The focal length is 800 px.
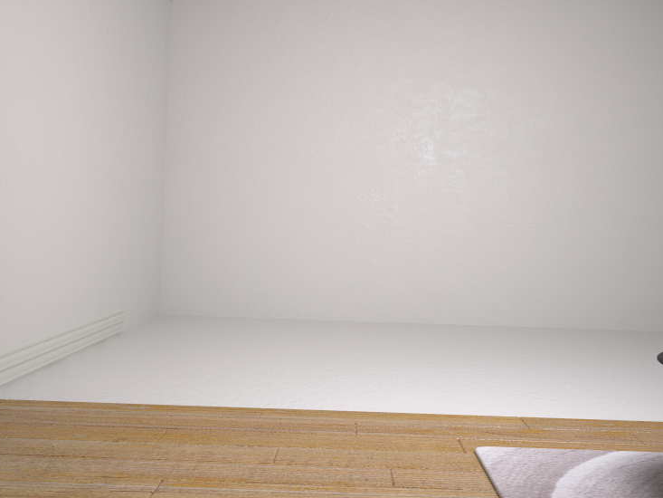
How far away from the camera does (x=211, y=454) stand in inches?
118

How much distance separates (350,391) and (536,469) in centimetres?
152

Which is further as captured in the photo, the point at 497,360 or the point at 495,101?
the point at 495,101

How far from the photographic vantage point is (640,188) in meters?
7.35

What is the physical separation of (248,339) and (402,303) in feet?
6.12

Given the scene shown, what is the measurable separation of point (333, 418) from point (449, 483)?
3.12 ft

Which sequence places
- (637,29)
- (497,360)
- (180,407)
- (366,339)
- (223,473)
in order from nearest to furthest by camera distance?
(223,473), (180,407), (497,360), (366,339), (637,29)

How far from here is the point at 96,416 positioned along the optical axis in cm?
352

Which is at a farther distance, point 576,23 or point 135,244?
point 576,23

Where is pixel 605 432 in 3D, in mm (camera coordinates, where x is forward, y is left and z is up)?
(3502, -1196, -798)

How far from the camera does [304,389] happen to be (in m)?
4.28

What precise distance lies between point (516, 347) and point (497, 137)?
2199mm

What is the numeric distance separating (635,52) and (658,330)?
8.46ft

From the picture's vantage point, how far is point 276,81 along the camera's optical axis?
292 inches

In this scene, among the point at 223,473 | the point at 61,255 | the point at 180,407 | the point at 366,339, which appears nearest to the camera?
the point at 223,473

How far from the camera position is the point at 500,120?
24.2 ft

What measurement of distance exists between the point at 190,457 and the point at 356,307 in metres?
4.56

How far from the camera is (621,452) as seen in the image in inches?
124

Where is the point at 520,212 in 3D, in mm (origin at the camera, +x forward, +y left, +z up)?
(7385, -1753, 340)

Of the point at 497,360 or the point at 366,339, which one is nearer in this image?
the point at 497,360

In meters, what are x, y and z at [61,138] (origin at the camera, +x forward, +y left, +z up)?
(4.81, 1.61, 0.66)

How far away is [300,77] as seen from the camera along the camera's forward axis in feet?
24.3

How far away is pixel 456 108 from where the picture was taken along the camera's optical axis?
7.37 metres
